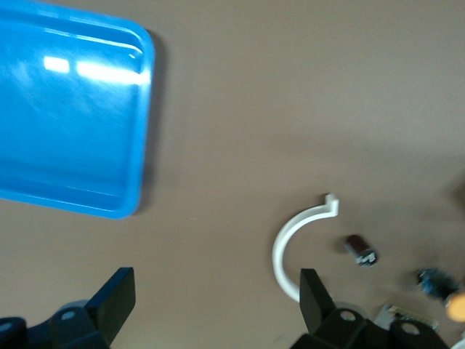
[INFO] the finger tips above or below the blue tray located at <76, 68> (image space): Below.
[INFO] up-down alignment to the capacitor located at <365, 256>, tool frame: Down: 0.066 m.
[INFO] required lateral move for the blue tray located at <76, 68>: Left.
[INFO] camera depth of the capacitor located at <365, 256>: 0.389 m.
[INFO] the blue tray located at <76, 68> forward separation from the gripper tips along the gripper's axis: 0.233 m.
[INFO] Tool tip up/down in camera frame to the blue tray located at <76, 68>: Up.
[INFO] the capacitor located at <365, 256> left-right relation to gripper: Right.
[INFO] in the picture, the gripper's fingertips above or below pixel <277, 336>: Above.
